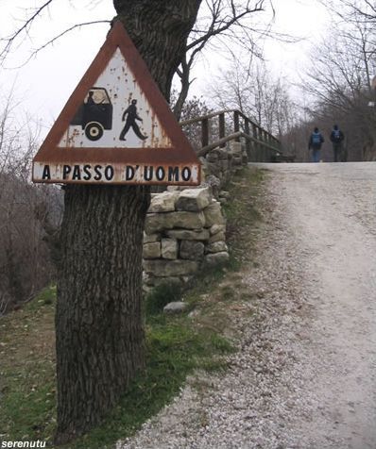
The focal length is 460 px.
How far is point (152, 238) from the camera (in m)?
5.336
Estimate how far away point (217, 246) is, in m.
5.438
